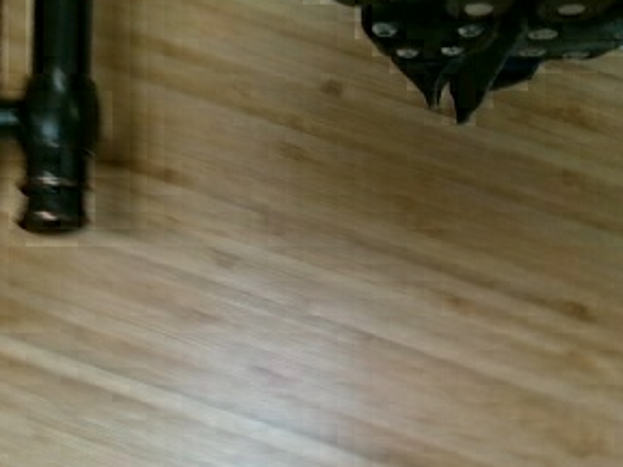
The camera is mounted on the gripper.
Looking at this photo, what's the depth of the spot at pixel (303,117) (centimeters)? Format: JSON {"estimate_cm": 32.0}
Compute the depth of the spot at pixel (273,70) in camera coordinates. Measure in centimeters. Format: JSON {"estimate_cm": 32.4}
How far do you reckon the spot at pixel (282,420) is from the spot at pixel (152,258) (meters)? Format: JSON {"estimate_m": 0.093}
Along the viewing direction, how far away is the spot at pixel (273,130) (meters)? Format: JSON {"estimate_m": 0.318}
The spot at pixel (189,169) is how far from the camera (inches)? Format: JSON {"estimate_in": 12.3}
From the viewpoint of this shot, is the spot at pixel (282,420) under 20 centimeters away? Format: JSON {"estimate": false}
